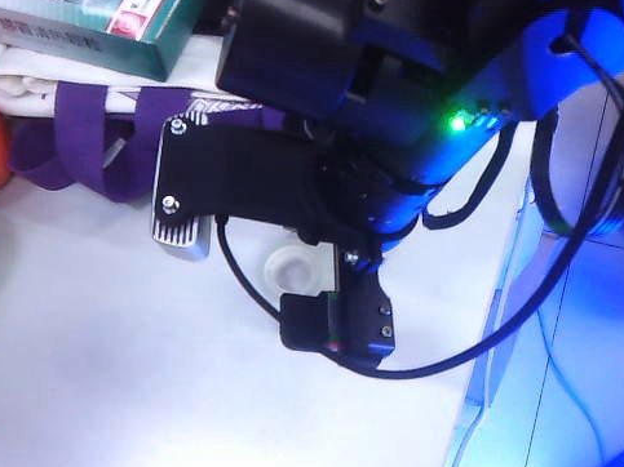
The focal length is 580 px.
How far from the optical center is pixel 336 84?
0.652 ft

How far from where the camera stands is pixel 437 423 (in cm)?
33.9

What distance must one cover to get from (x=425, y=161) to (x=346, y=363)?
0.10 meters

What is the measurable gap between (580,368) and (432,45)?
3.375 feet

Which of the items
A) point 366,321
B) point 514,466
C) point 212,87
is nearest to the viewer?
point 366,321

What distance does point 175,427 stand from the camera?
370mm

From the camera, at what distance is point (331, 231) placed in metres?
0.28

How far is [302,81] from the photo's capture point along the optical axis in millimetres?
199

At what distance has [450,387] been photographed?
0.35 metres

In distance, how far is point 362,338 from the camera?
0.879ft

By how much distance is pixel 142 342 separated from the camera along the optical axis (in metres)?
0.40

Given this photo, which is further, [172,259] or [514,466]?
[514,466]

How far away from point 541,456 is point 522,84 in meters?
1.00

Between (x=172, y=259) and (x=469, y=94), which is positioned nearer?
(x=469, y=94)

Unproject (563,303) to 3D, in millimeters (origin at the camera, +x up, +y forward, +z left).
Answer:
(-136, 1105, -487)

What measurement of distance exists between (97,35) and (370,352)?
0.26 metres

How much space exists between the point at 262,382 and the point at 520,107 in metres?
0.25

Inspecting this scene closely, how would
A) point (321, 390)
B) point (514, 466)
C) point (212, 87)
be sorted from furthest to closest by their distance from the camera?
point (514, 466), point (212, 87), point (321, 390)

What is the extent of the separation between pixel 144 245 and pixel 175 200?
0.16 metres

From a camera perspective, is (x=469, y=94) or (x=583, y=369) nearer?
(x=469, y=94)

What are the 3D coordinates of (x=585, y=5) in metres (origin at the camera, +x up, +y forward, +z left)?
(0.058, 0.148, -0.070)

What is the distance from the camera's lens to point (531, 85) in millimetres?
177

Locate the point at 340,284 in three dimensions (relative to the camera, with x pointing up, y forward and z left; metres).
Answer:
(-0.025, 0.284, -0.014)
